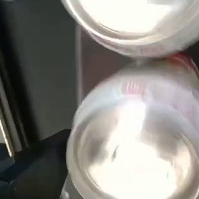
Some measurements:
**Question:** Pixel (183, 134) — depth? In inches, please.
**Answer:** 2.9 in.

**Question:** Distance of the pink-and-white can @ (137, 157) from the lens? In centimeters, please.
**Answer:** 8.1 cm.

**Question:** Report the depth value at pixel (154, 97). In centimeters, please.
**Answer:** 7.8 cm.

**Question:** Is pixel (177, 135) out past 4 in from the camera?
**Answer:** No.

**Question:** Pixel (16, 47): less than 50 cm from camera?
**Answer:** Yes.

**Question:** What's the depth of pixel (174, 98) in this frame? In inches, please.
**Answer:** 3.2 in.

